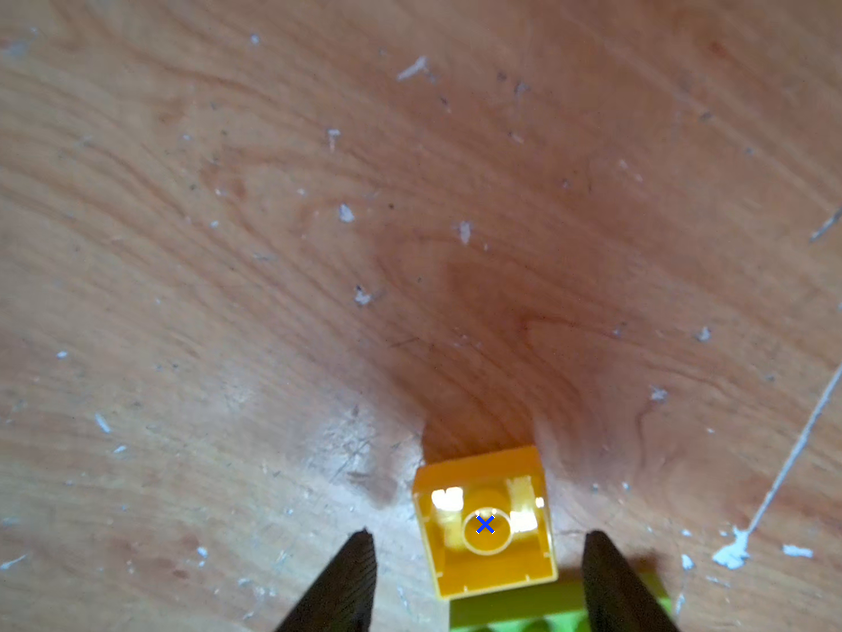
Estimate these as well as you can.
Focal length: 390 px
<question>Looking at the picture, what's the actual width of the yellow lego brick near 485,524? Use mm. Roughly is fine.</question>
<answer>~32 mm</answer>
